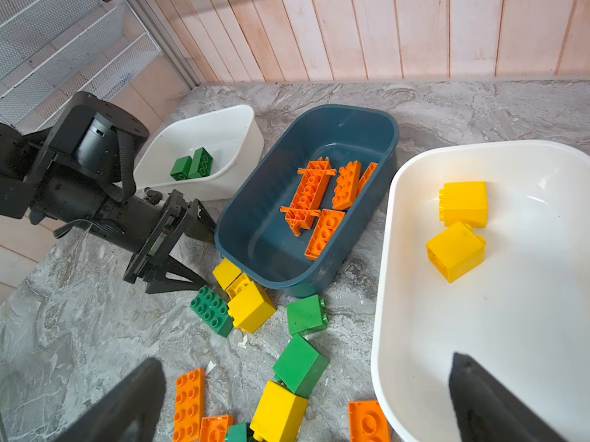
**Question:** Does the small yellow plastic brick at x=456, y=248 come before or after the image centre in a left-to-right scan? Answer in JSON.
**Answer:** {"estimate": "after"}

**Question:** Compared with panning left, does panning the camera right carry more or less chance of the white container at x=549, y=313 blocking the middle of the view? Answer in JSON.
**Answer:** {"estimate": "more"}

